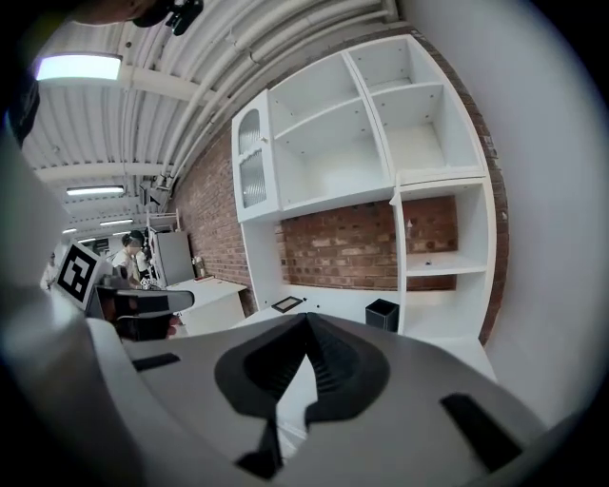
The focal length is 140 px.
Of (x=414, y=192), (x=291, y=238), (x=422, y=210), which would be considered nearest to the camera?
(x=414, y=192)

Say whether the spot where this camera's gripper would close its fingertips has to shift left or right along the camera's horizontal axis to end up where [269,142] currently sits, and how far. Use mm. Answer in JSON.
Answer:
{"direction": "left", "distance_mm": 159}

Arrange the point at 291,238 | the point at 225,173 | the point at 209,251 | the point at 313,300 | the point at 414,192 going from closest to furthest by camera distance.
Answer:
the point at 414,192, the point at 313,300, the point at 291,238, the point at 225,173, the point at 209,251

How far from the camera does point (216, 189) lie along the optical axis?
1.459 meters

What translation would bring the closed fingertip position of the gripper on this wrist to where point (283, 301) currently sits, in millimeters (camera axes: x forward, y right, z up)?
(769, -150, -312)

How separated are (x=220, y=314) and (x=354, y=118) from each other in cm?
159.9

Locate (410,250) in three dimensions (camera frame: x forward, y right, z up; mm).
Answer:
(622, 508, -32)

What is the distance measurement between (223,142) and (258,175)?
1319mm

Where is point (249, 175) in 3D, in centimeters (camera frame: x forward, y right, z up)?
(65.0, -28.9, 34.3)

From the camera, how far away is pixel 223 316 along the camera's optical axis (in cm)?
109.6

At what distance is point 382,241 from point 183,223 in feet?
11.156

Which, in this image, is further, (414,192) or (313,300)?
(313,300)

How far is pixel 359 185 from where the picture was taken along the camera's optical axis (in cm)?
64.2

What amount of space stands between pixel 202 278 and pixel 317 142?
2091 mm

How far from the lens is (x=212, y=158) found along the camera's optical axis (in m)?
1.463

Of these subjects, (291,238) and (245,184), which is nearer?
(245,184)

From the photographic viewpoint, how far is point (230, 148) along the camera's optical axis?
48.38 inches

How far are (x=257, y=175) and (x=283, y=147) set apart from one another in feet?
0.596

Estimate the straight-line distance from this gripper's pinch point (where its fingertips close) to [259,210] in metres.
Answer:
0.601

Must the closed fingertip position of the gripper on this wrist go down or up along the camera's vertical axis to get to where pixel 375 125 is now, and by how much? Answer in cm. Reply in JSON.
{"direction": "up", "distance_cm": 43.1}

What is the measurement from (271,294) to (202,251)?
69.19 inches

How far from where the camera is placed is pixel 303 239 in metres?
0.936

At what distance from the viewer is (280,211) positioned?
0.596 meters

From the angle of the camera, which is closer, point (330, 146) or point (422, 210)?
point (422, 210)

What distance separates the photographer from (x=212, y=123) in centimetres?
122.1

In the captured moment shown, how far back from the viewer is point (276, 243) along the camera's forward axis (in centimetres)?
95.9

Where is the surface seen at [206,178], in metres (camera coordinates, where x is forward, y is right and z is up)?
(1.586, -1.338, 0.876)
